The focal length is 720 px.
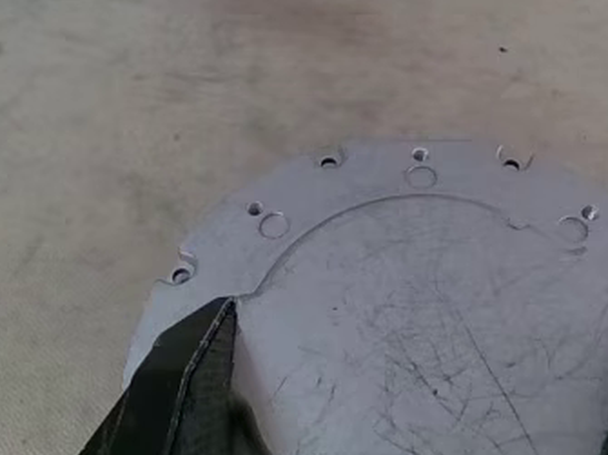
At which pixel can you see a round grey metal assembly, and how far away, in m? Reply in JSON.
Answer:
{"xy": [420, 383], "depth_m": 0.096}

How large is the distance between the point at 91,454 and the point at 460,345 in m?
0.05

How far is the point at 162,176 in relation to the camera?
143mm

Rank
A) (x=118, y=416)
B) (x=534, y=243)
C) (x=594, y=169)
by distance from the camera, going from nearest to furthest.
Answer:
(x=118, y=416), (x=534, y=243), (x=594, y=169)

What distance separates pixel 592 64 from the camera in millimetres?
159

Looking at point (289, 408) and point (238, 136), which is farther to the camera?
point (238, 136)

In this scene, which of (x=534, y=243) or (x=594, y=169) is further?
(x=594, y=169)

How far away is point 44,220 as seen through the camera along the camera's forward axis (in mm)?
138

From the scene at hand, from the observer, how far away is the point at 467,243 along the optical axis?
0.353ft

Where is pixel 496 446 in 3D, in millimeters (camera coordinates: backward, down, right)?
(-91, 28, 25)

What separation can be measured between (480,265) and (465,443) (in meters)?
0.03

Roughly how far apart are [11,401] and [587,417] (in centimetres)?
8.7

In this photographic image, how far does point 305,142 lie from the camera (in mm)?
147

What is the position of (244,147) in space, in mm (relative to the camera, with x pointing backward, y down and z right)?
(-148, -16, -12)

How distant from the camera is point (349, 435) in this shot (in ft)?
0.30

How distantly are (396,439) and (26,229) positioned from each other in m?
0.08

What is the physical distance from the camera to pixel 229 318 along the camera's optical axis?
10.0cm

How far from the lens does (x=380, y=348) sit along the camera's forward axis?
99 millimetres
